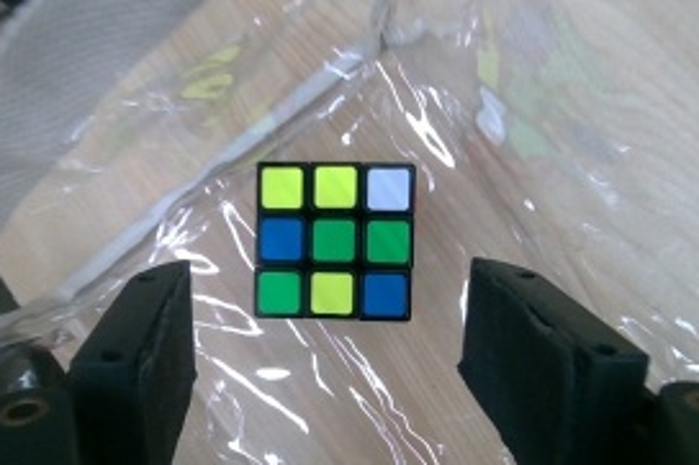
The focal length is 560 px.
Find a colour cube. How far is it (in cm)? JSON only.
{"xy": [332, 206], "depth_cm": 19.8}
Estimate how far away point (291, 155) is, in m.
0.26
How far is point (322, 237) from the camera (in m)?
0.20
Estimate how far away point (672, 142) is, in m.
0.23
